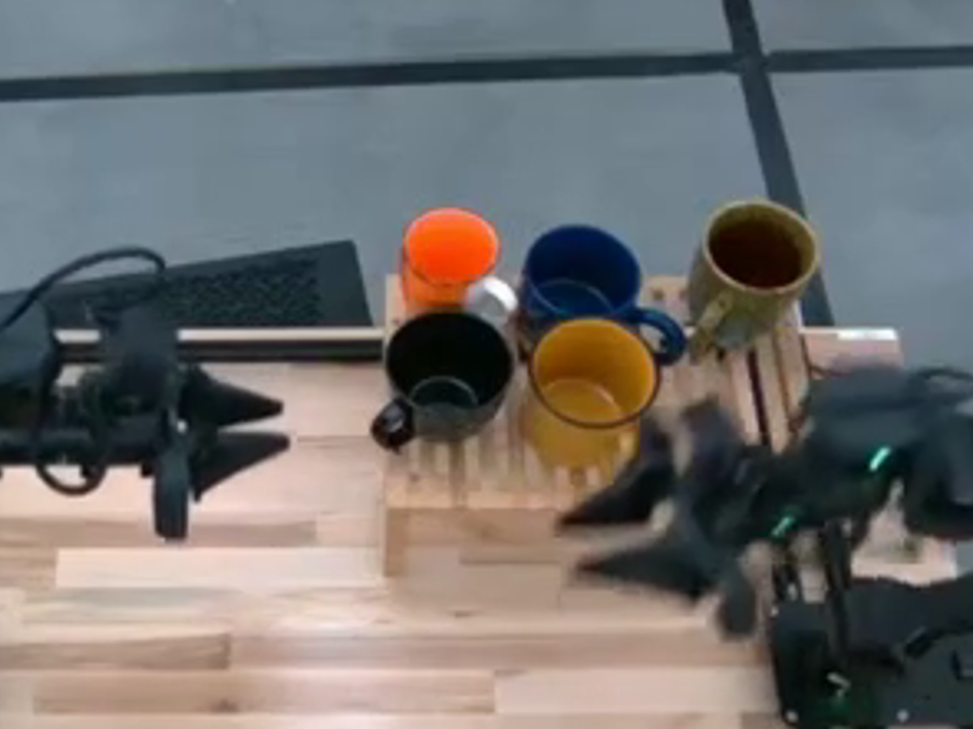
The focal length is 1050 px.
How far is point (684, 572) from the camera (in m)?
0.664
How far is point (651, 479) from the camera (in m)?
0.720
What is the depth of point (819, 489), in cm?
66.6
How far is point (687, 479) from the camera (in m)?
0.705
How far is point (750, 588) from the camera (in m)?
0.611
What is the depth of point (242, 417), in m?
0.783
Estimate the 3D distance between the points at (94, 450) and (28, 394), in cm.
7.8
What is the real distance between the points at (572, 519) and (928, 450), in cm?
22.2
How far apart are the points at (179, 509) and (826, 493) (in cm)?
41.3
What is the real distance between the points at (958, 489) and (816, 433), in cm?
10.0
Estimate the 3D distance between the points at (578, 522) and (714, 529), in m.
0.091
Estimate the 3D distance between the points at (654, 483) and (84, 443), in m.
0.391
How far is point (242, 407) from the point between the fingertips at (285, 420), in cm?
3.5
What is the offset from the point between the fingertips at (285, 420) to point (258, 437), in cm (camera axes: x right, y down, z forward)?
-1.7, 1.4, -3.0
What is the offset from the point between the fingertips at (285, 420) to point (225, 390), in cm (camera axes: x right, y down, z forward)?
-4.3, -2.2, -0.1
